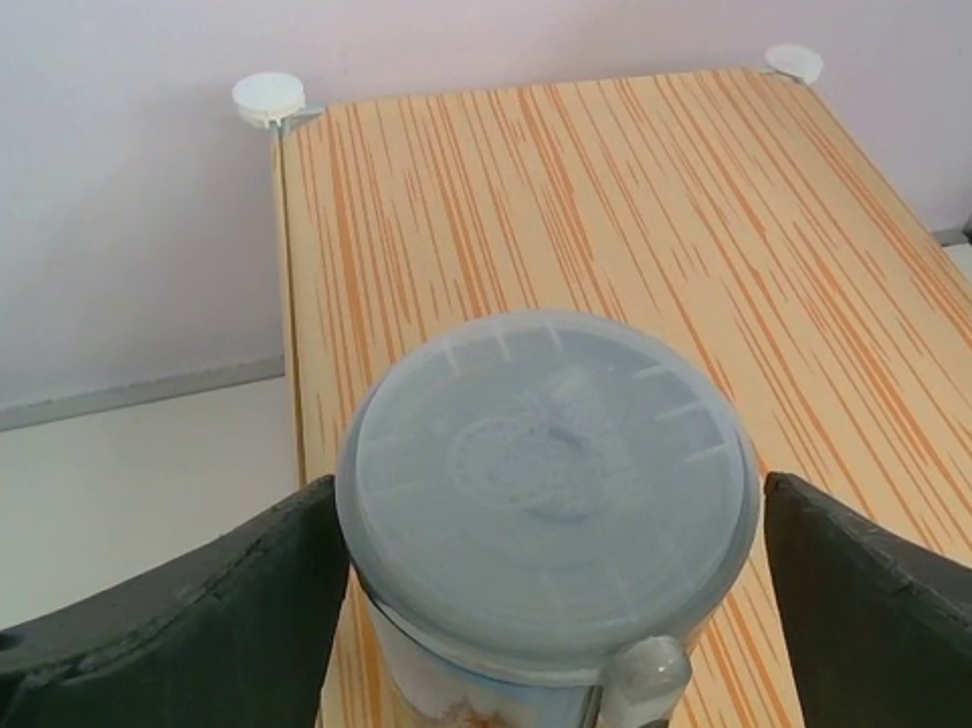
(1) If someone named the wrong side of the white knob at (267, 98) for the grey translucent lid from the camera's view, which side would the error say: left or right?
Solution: left
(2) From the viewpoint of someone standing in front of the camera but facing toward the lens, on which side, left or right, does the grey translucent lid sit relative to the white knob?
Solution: left
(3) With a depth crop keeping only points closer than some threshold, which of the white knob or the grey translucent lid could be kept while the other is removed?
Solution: the grey translucent lid
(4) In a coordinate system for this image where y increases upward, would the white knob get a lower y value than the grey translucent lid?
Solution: no
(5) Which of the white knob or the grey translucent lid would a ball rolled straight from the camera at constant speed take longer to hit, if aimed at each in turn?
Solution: the white knob
